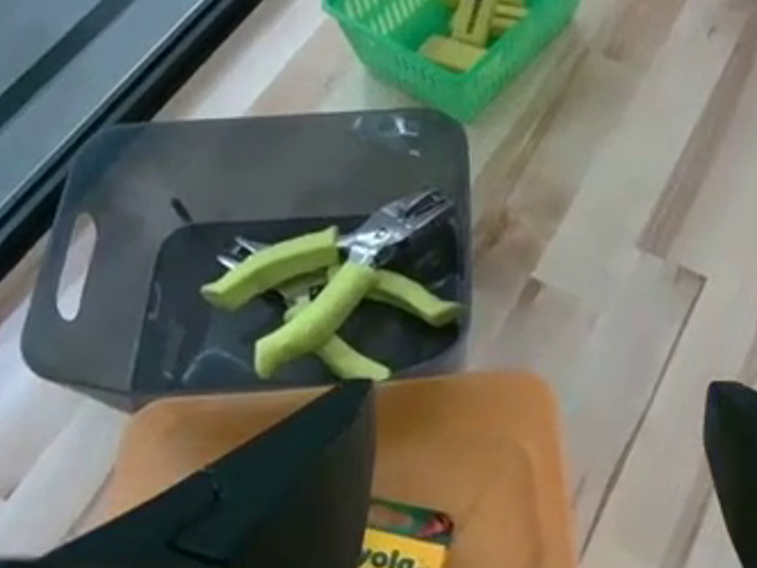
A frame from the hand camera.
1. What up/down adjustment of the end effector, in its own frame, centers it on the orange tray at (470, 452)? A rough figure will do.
down 14 centimeters
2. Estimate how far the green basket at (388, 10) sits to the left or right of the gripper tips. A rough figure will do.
left 7 centimeters
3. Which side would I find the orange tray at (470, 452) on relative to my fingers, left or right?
left
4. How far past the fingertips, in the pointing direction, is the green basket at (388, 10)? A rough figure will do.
40 centimeters
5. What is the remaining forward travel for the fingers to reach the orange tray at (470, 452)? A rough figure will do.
21 centimeters
